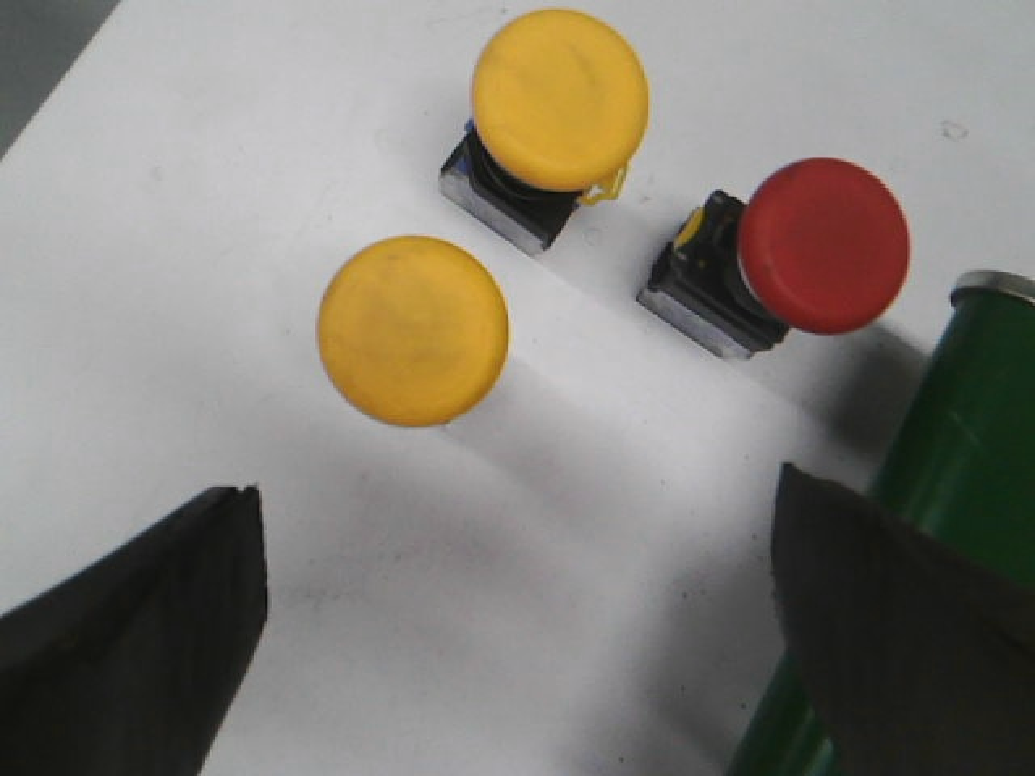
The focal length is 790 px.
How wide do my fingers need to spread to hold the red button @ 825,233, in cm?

3.8 centimeters

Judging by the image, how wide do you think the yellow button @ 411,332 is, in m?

0.037 meters

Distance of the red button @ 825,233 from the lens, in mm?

173 millimeters

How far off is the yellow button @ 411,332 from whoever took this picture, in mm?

157 millimeters

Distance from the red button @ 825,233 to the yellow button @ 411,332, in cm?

9.2 centimeters

